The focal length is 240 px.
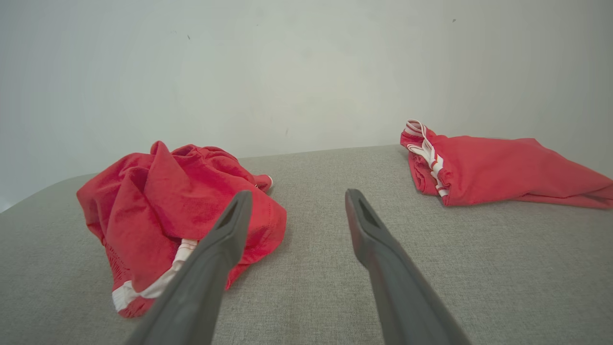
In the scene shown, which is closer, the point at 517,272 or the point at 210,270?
the point at 210,270

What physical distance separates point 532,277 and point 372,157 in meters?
0.26

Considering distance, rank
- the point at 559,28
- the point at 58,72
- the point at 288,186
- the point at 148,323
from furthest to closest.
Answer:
the point at 58,72 → the point at 559,28 → the point at 288,186 → the point at 148,323

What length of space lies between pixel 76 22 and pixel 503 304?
93.7 centimetres

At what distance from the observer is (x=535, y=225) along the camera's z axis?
0.23 m

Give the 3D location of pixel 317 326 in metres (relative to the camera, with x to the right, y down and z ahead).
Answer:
(0.007, 0.103, 0.175)

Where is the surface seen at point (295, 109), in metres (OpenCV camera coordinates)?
(-0.031, -0.199, 0.586)

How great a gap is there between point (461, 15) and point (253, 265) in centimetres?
61.0

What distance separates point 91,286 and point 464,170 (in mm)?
420

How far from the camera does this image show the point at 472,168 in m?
0.27

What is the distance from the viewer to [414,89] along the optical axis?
1.764ft

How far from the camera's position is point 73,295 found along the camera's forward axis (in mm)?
223

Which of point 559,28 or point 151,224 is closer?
point 151,224

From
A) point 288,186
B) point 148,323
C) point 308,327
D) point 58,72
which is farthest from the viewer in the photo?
point 58,72

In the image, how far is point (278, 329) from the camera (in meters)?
0.18

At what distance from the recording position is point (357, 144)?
24.13 inches

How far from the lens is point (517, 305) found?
0.548ft

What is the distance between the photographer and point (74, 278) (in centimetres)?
24.1

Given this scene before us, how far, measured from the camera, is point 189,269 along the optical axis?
7.0 cm

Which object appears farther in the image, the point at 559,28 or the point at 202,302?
the point at 559,28

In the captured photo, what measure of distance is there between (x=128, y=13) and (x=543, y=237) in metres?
0.84

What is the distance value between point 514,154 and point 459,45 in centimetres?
34.1

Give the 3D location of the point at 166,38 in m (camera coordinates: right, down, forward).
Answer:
(-0.329, -0.353, 0.534)
